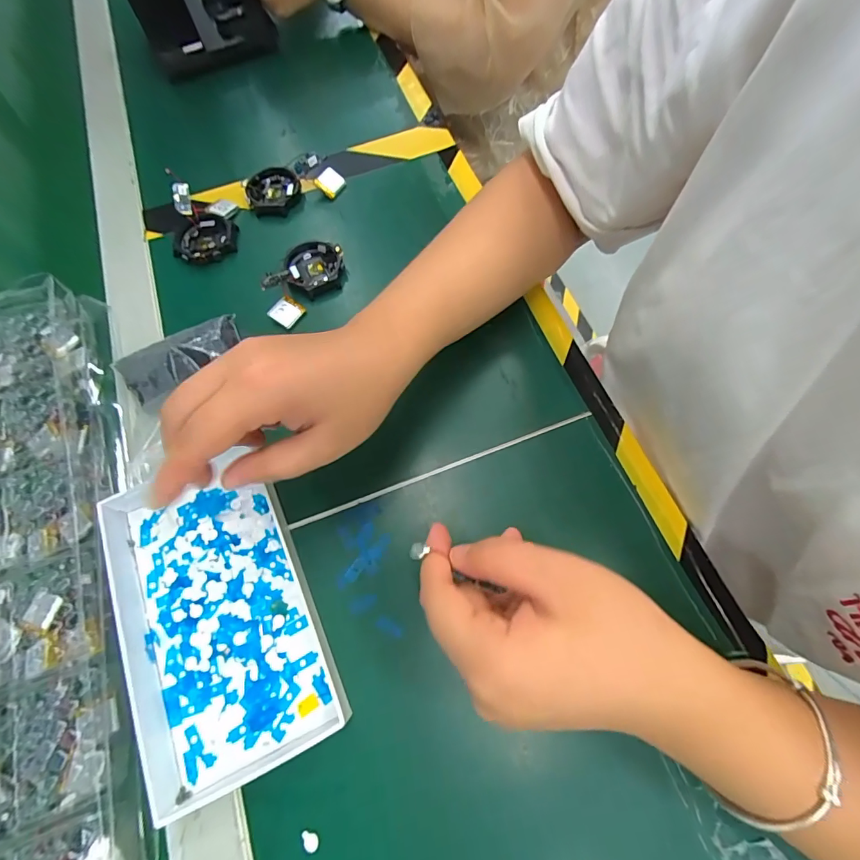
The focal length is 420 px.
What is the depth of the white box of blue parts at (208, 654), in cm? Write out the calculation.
Endpoints: (139, 485), (201, 808)
Real size ~ 19.3 cm
Size in the image = sqrt((201 - 139)**2 + (808 - 485)**2) = 329 px
Depth = focal length * real size / size in the image = 420 * 19.3 / 329 = 24.6 cm
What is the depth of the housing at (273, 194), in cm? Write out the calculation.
Endpoints: (245, 192), (302, 192)
Real size ~ 5.2 cm
Size in the image = 302 - 245 = 57 px
Depth = focal length * real size / size in the image = 420 * 5.2 / 57 = 38.3 cm
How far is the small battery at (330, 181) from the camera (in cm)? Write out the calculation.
Endpoints: (320, 172), (340, 192)
Real size ~ 2.6 cm
Size in the image = sqrt((340 - 320)**2 + (192 - 172)**2) = 28 px
Depth = focal length * real size / size in the image = 420 * 2.6 / 28 = 39.0 cm
